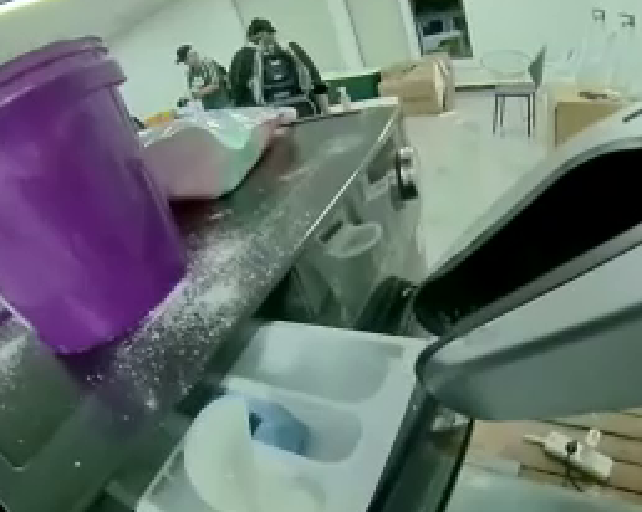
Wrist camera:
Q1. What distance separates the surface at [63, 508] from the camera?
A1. 112 millimeters.

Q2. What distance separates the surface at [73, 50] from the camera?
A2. 177 millimeters.

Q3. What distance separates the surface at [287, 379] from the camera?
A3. 225 millimeters.

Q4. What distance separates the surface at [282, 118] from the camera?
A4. 562 millimeters.

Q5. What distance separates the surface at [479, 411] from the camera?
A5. 98 millimeters.

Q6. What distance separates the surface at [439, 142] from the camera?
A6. 3773 millimeters.

